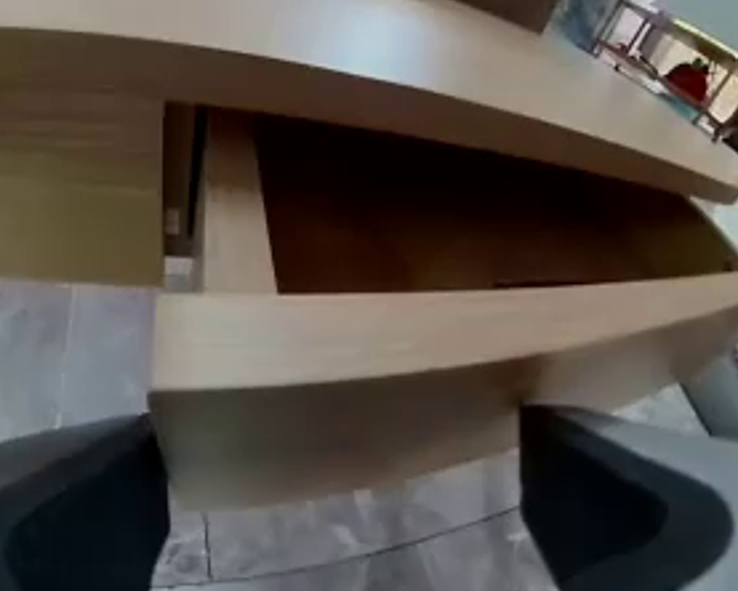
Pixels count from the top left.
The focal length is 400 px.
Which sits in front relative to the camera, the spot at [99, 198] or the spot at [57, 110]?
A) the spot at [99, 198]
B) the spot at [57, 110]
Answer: B
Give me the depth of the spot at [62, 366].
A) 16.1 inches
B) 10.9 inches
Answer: A
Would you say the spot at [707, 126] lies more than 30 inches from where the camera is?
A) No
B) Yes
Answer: B
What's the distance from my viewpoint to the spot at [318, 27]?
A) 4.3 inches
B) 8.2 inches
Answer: A
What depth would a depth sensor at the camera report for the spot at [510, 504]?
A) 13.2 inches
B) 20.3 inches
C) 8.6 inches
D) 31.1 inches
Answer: B
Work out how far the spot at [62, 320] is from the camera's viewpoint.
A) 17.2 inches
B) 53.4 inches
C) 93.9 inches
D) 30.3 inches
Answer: A
